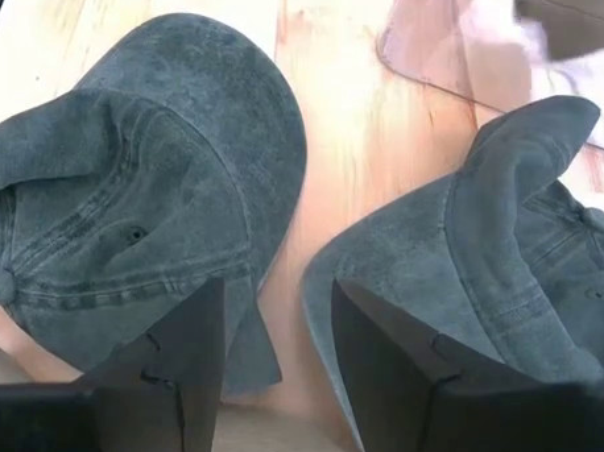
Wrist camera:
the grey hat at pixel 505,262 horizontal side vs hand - right
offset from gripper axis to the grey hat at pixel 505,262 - 4.3 inches right, then 1.2 inches down
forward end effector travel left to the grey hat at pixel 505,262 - 3.2 inches
